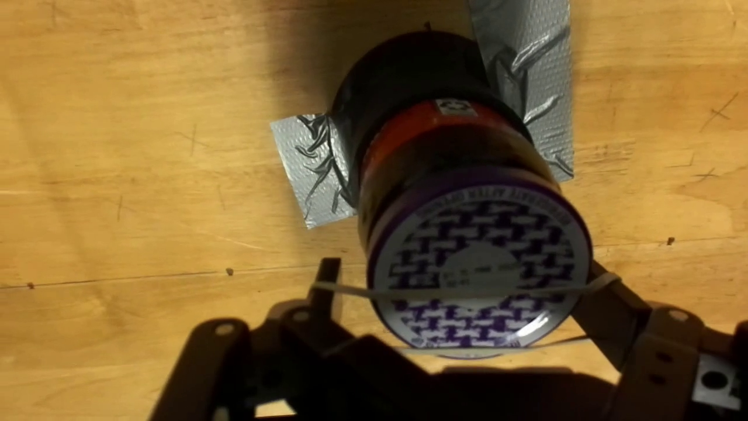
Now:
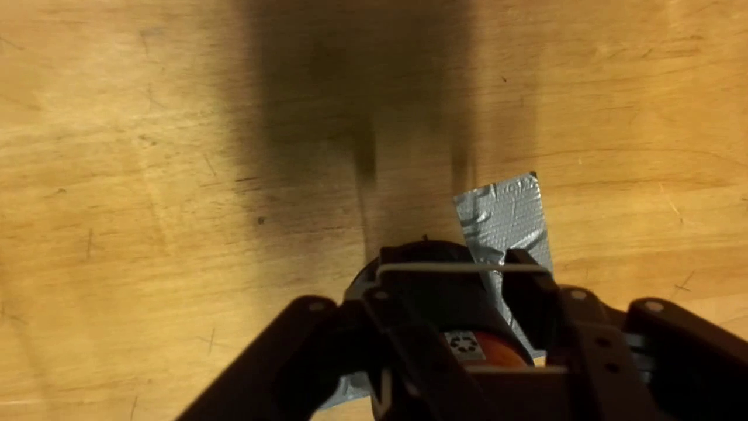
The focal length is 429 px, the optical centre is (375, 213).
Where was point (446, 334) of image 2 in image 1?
[438, 100]
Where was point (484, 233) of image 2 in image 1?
[496, 24]
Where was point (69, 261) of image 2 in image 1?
[34, 28]
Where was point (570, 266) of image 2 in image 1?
[593, 76]
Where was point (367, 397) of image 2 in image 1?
[356, 216]
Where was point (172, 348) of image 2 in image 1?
[153, 145]
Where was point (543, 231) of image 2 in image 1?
[566, 27]
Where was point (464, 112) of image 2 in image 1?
out of view
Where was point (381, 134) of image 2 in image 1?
out of view
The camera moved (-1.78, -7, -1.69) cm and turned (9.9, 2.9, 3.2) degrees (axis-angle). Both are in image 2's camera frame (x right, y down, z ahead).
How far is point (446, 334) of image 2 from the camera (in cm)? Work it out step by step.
In image 1: (438, 100)
Lens distortion: small
Corrected for the turn = (438, 100) rotated by (-9.9, -2.9, -3.2) degrees = (410, 174)
Parallax in y = 174 - 334 = -160 px
Pixels from centre = 174 - 213 = -39 px
Depth = (focal length * move down - pixels from centre * move ahead) / parallax = (429 * (-7) - (-39) * (-1.69)) / (-160) = (-3003 - 65.91) / (-160) = -3068.91 / (-160) = 19.2 cm
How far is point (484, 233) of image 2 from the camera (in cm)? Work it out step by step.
In image 1: (496, 24)
Lens distortion: small
Corrected for the turn = (496, 24) rotated by (-9.9, -2.9, -3.2) degrees = (459, 103)
Parallax in y = 103 - 233 = -130 px
Pixels from centre = 103 - 213 = -110 px
Depth = (focal length * move down - pixels from centre * move ahead) / parallax = (429 * (-7) - (-110) * (-1.69)) / (-130) = (-3003 - 185.9) / (-130) = -3188.9 / (-130) = 24.5 cm
